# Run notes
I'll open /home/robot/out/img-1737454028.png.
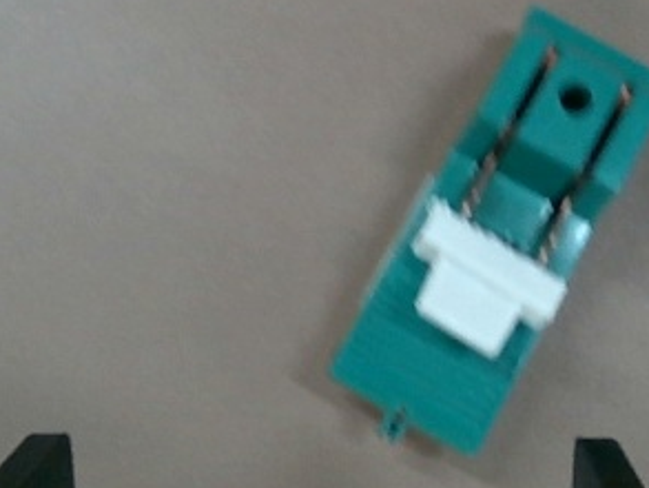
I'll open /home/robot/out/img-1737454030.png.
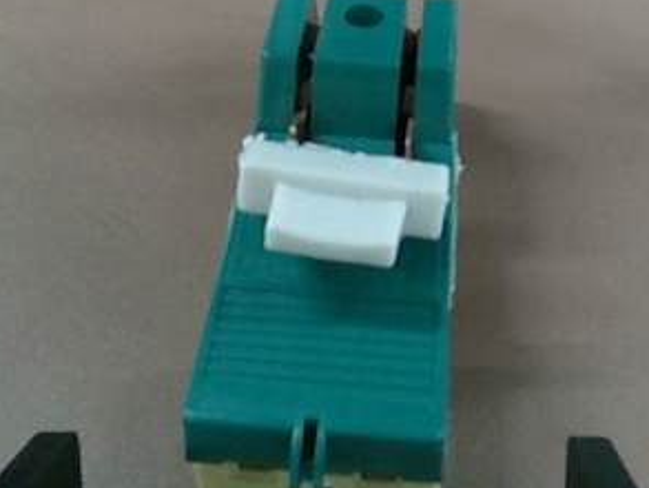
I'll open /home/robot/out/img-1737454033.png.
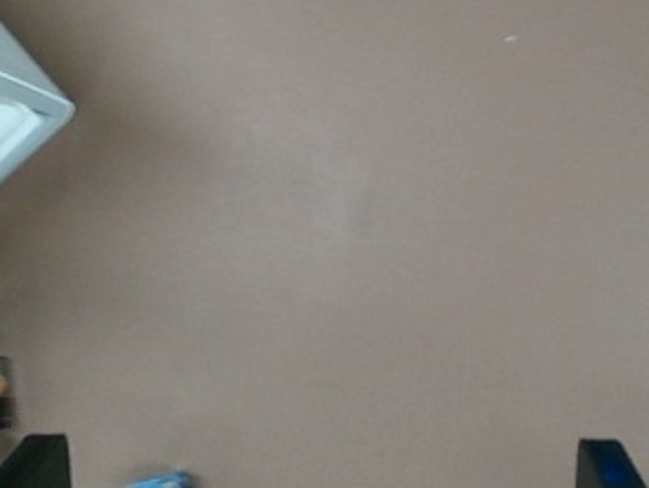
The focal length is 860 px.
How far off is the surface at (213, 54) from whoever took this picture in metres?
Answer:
Approx. 0.536 meters
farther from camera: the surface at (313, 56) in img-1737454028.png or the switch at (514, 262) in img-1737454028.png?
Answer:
The surface at (313, 56) in img-1737454028.png
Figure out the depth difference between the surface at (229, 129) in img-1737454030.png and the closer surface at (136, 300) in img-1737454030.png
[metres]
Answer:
Approx. 0.037 meters
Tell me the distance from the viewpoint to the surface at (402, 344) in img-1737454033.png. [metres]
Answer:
Approx. 0.506 meters
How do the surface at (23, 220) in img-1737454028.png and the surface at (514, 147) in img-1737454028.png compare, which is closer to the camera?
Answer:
The surface at (514, 147) in img-1737454028.png
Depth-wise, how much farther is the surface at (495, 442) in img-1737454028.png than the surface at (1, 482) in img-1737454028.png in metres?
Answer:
Approx. 0.111 meters
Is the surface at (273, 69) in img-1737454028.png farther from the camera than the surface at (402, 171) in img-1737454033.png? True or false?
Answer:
False
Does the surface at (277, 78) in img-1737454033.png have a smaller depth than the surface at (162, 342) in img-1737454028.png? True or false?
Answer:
False
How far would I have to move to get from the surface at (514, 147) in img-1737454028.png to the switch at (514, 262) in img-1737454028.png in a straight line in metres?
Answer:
Approx. 0.029 meters
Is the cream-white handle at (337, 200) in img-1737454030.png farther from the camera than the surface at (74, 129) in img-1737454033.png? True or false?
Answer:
False
